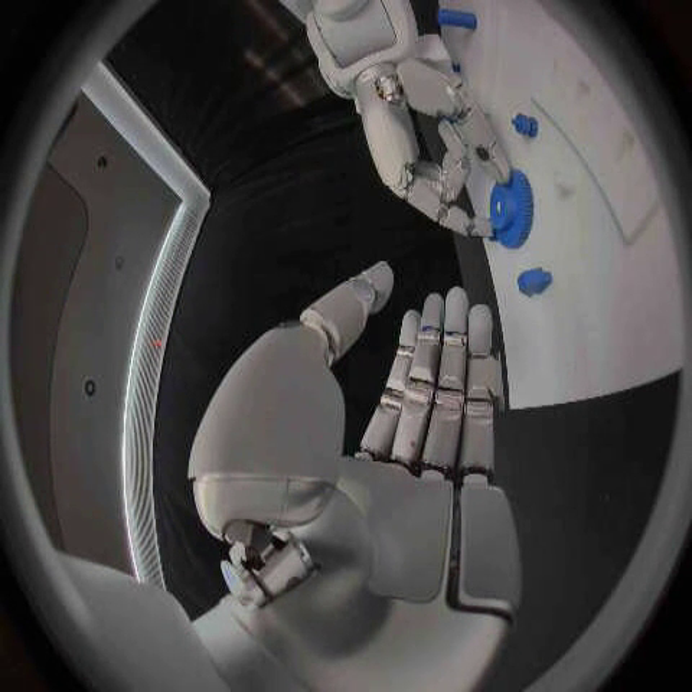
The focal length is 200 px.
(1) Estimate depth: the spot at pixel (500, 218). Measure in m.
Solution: 0.134 metres
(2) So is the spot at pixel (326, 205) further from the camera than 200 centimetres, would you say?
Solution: no
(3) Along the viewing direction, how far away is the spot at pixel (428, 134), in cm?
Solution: 39.5 centimetres
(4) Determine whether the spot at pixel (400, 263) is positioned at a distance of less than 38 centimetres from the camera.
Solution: no
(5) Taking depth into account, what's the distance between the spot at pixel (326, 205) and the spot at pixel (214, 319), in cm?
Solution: 75.7 centimetres
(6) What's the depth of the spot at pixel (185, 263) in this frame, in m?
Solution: 1.149 metres
